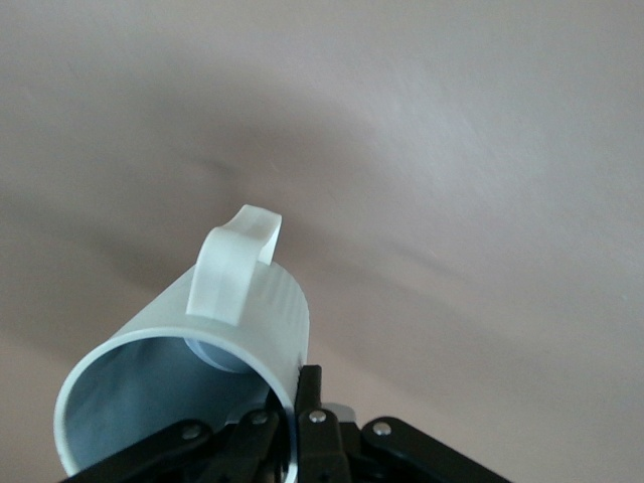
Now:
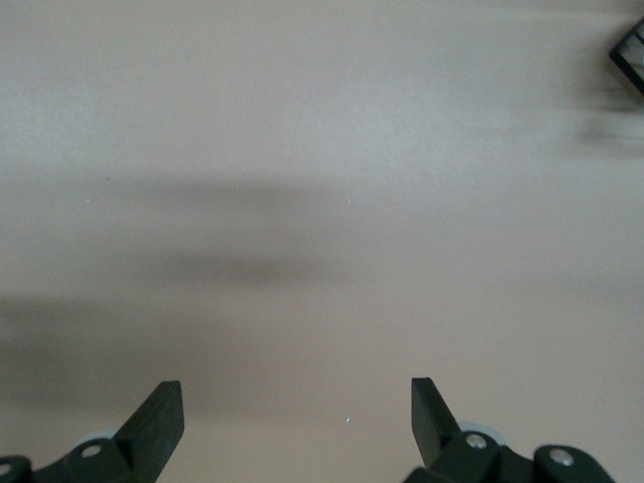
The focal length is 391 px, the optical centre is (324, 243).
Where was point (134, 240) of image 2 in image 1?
[79, 181]
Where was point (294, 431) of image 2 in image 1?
out of view
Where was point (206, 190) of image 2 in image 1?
[218, 149]
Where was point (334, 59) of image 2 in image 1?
[515, 17]
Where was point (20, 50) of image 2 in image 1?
out of view
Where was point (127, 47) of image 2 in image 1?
out of view
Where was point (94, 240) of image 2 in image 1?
[15, 156]
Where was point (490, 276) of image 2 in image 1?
[578, 429]
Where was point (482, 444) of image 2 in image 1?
on the gripper
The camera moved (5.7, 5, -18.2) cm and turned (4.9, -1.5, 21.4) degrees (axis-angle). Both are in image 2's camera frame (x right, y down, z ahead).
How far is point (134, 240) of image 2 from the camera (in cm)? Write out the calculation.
Match in image 1: (79, 181)
Lens distortion: small
With the camera's turn undone = (79, 181) rotated by (-4.9, 1.5, -21.4) degrees = (93, 305)
Parallax in y = 305 - 240 = 65 px
Pixels from centre = 305 - 243 = 62 px
Depth = (focal length * move down - pixels from centre * move ahead) / parallax = (391 * 5 - 62 * (-18.2)) / 65 = (1955 - (-1128.4)) / 65 = 3083.4 / 65 = 47.4 cm
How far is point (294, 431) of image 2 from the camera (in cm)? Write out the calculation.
Match in image 1: out of view, so can't triangulate
Estimated depth: about 53.4 cm
